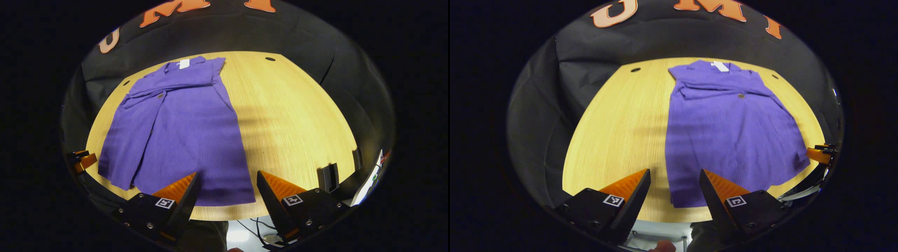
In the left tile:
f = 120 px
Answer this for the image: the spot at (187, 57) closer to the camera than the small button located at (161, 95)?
no
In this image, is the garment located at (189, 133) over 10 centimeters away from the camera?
yes
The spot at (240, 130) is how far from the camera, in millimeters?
213
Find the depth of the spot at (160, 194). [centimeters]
8
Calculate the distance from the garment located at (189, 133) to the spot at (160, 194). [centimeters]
14
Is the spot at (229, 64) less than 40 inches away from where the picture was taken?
yes
